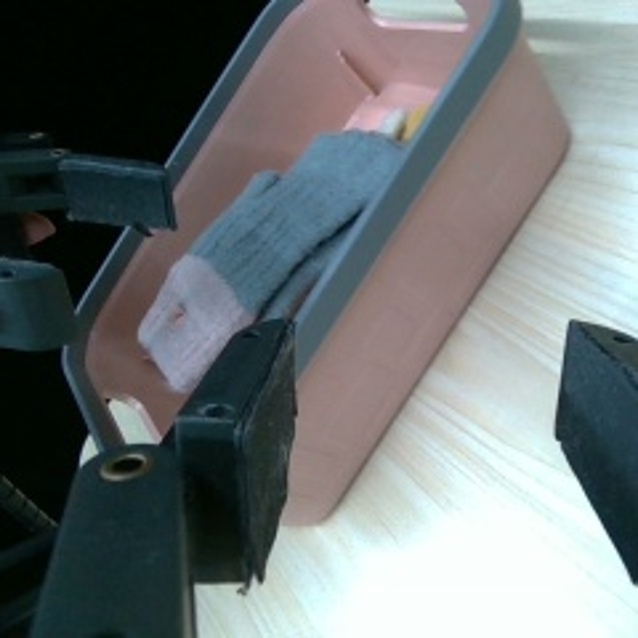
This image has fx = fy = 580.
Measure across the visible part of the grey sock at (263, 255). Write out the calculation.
Physical size ≈ 18.1 cm
Opposite edges: (160, 365), (397, 114)
Size in pixels = √((397 - 160)² + (365 - 114)²) = 345 px
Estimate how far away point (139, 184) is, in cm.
20.8
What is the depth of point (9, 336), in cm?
14.7
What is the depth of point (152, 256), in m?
0.356
